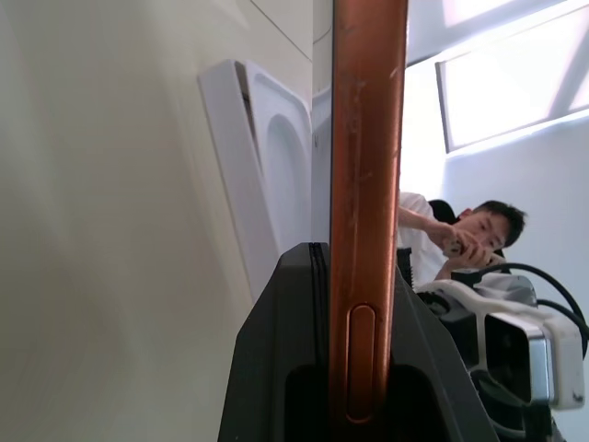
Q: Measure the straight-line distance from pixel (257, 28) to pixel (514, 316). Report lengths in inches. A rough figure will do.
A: 12 in
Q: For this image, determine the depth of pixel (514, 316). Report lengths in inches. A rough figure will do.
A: 8 in
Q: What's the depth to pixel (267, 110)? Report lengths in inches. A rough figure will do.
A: 10 in
